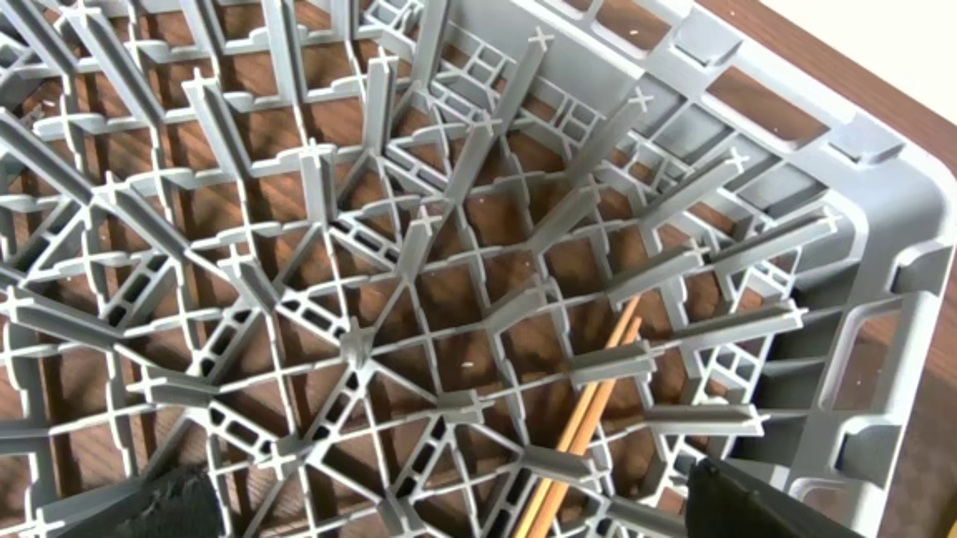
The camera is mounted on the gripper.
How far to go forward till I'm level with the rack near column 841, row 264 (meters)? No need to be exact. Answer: 0.22 m along the approach axis.
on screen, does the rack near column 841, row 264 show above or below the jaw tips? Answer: In the shot, the rack near column 841, row 264 is above the jaw tips.
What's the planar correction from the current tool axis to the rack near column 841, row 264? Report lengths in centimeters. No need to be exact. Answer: Move the gripper 23 cm to the right and 5 cm down.
